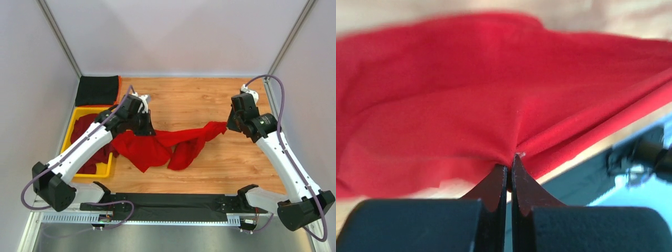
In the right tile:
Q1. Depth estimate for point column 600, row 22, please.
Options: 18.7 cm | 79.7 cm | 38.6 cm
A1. 38.6 cm

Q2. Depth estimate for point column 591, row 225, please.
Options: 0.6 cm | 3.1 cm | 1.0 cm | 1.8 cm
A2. 3.1 cm

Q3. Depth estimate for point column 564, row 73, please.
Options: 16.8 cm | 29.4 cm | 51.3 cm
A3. 29.4 cm

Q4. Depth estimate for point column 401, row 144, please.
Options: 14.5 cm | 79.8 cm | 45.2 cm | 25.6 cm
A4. 25.6 cm

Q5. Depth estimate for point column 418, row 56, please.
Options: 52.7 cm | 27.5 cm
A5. 27.5 cm

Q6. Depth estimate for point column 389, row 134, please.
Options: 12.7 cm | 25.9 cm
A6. 25.9 cm

